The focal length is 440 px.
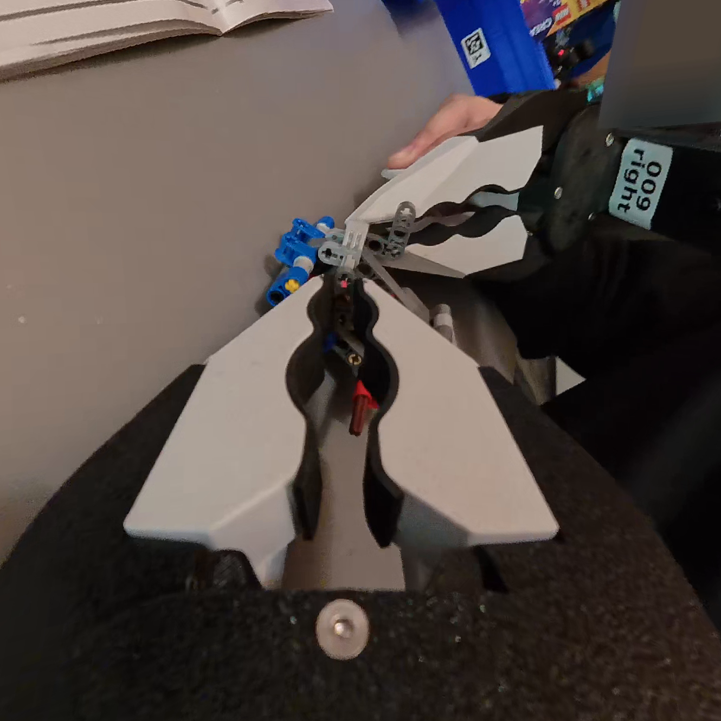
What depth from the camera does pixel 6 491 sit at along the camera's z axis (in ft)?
0.301

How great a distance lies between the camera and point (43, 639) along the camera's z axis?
5.4 cm

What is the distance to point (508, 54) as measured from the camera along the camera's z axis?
600 mm

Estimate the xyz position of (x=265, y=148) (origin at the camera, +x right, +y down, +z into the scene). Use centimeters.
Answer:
(-4.2, -9.4, 18.4)

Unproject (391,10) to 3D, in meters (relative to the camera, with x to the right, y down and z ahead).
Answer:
(0.027, -0.305, 0.357)

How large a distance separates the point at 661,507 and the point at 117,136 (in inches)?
13.21

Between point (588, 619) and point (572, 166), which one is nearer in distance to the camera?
point (588, 619)

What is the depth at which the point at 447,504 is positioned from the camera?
2.76 inches

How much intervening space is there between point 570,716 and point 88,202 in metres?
0.143

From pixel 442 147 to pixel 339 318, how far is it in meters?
0.091

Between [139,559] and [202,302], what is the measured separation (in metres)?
0.095

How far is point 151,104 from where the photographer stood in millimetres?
139

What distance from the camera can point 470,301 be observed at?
35.4cm

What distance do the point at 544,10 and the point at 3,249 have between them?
0.764 meters

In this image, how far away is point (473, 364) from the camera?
99 millimetres

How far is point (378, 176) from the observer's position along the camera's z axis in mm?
267

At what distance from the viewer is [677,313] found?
14.52 inches

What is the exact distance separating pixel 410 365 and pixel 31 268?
95 mm

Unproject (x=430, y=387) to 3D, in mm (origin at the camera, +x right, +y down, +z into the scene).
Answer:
(14, 5, 92)
